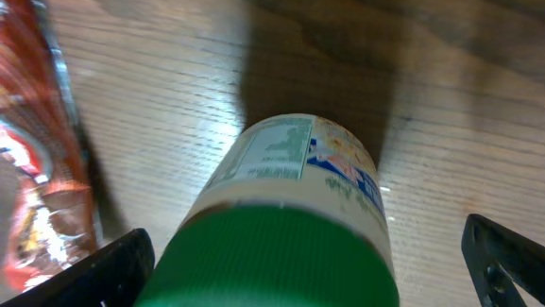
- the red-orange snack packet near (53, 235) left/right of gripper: left
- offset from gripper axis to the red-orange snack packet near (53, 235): 4.6 inches left and 1.2 inches down
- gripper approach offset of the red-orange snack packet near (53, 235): 1.5 inches
